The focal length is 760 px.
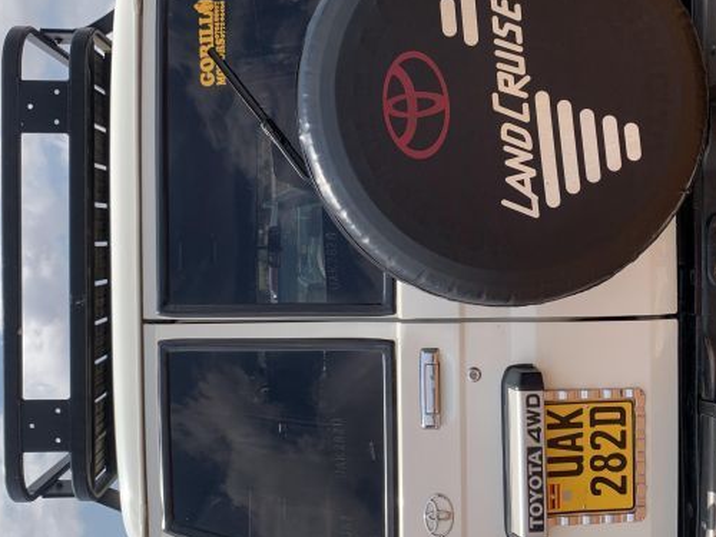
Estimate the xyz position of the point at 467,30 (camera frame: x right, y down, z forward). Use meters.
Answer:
(0.28, -0.61, 1.92)

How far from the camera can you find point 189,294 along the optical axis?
98.0 inches

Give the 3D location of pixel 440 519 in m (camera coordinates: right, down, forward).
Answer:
(0.25, 0.75, 2.30)

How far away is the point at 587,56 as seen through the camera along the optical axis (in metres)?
1.92

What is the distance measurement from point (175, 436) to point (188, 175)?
2.81ft

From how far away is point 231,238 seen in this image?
2.44 m

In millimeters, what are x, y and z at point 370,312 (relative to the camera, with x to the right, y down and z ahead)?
(39, 134, 2314)

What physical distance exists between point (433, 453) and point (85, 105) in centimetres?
167

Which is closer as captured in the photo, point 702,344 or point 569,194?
point 569,194

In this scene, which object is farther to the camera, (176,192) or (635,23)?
(176,192)

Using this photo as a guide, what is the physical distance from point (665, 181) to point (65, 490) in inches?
93.7

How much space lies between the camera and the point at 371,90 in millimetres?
1916

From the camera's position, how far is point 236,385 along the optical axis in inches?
97.0

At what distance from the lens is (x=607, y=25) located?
192 cm

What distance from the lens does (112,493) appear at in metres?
2.93

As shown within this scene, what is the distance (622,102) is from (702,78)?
0.80 feet

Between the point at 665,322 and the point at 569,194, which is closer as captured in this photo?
the point at 569,194

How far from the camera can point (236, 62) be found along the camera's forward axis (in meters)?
2.47

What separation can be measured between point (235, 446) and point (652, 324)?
4.48 feet

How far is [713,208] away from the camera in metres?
2.24

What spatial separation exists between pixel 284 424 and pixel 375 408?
0.31 meters
